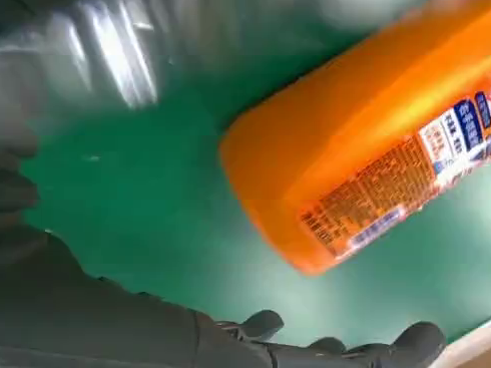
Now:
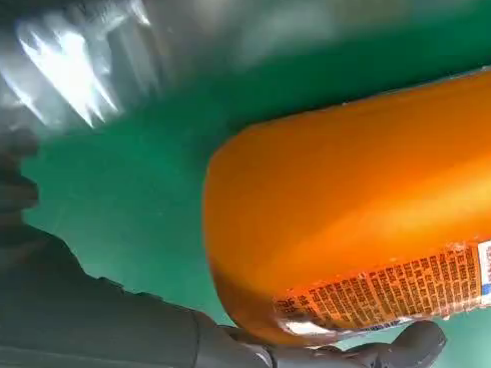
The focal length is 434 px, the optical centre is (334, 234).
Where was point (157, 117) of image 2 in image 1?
[167, 133]
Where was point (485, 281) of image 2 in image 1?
[433, 159]
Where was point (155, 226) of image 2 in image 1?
[174, 229]
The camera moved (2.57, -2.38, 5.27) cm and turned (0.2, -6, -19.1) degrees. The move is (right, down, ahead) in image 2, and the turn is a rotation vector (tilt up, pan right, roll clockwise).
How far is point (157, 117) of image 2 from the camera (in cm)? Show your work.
In image 1: (167, 133)
Lens distortion: small
Without the rotation = (167, 133) rotated by (-0.2, 6, 19.1) degrees = (257, 97)
Shift in x = 257 − 157 = 100 px
Pixels from centre = 257 − 334 = -77 px
Depth = (focal length × move right − pixels from centre × move ahead) ÷ shift = (434 × 2.57 − (-77) × 5.27) ÷ 100 = (1115.38 − (-405.79)) ÷ 100 = 1521.17 ÷ 100 = 15.2 cm
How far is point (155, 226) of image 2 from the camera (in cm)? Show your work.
In image 1: (174, 229)
Lens distortion: small
Without the rotation = (174, 229) rotated by (-0.2, 6, 19.1) degrees = (233, 188)
Shift in x = 233 − 155 = 78 px
Pixels from centre = 233 − 334 = -101 px
Depth = (focal length × move right − pixels from centre × move ahead) ÷ shift = (434 × 2.57 − (-101) × 5.27) ÷ 78 = (1115.38 − (-532.27)) ÷ 78 = 1647.65 ÷ 78 = 21.1 cm
